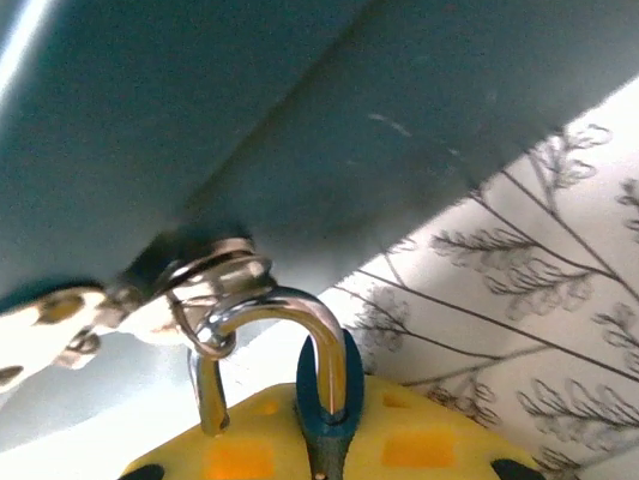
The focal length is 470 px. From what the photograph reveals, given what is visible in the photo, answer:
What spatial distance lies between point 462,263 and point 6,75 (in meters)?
0.071

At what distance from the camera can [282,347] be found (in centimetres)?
10.9

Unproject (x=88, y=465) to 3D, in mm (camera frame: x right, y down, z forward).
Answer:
(-83, 81, 168)

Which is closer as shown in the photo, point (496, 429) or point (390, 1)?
point (390, 1)

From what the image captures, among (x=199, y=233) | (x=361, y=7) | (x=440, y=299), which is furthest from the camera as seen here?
(x=440, y=299)

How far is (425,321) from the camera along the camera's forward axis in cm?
8.8

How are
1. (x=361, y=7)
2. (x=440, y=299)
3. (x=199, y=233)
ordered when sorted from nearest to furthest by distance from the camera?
1. (x=361, y=7)
2. (x=199, y=233)
3. (x=440, y=299)

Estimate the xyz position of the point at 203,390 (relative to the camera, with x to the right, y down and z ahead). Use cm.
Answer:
(-1.7, 2.2, 6.9)

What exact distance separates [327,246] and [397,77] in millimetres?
36

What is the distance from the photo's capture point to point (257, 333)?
0.111m

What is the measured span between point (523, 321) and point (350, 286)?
0.034 meters

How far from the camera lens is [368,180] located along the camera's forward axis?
66mm

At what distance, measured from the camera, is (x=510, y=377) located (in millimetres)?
79

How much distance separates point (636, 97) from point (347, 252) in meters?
0.051

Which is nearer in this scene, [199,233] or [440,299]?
[199,233]

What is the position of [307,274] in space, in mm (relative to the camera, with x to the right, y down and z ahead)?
(-2, 6, 88)

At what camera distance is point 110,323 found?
64 millimetres

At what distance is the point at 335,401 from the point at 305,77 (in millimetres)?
51

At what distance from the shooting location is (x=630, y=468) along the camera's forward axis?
6.9 centimetres

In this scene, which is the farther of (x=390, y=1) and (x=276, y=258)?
(x=276, y=258)

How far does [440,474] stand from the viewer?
2.40 inches

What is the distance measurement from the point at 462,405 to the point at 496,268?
26 millimetres

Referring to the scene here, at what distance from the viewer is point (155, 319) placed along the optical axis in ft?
0.222
